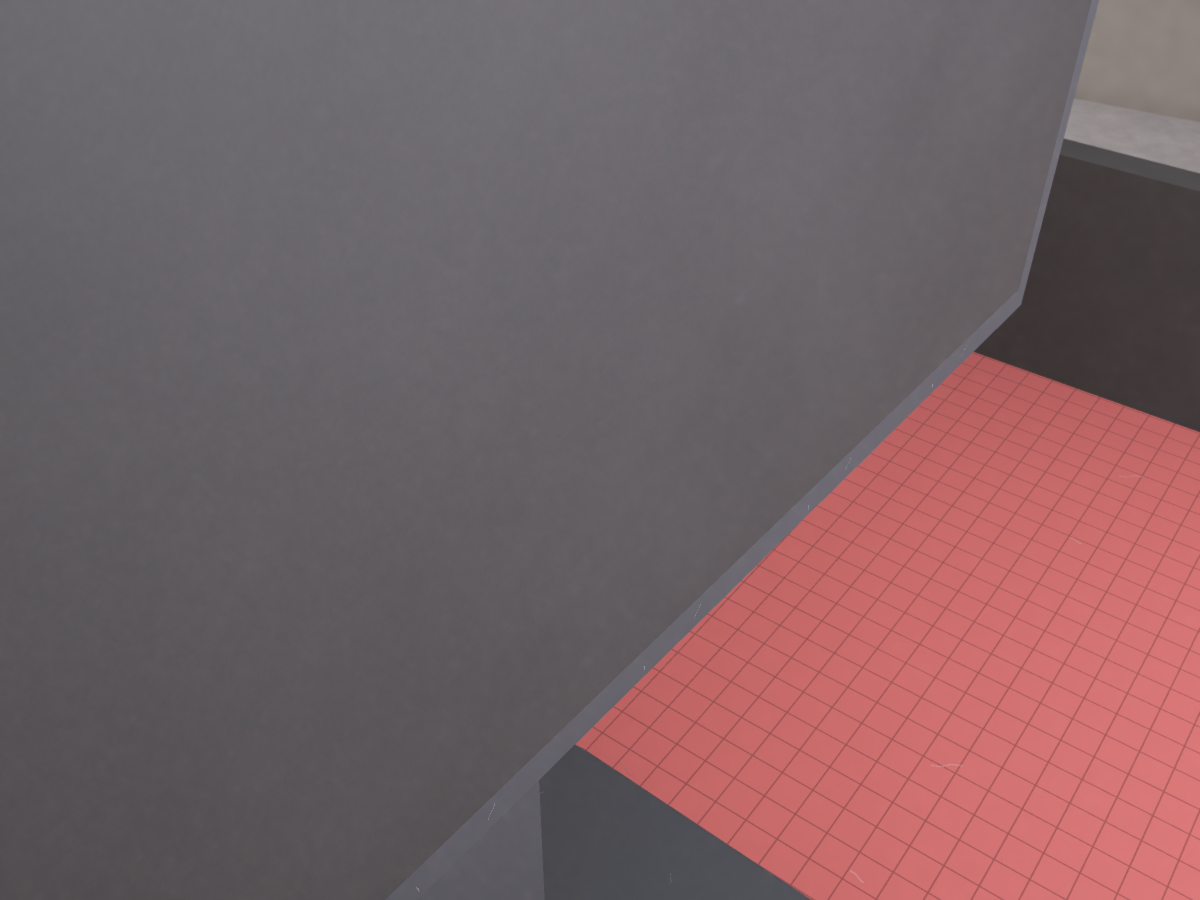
(1) Which one's nearer, the spot at pixel (9, 802) or the spot at pixel (659, 853)?
A) the spot at pixel (659, 853)
B) the spot at pixel (9, 802)
Solution: B) the spot at pixel (9, 802)
(2) What's the distance between the spot at pixel (9, 802) and the spot at pixel (632, 783)?
A) 0.647 m
B) 0.304 m
C) 0.142 m
Solution: B) 0.304 m
(3) If I'm looking through this camera, how far away is the spot at pixel (729, 80)?
A) 0.068 m
B) 0.224 m
C) 0.123 m
D) 0.407 m
Solution: B) 0.224 m
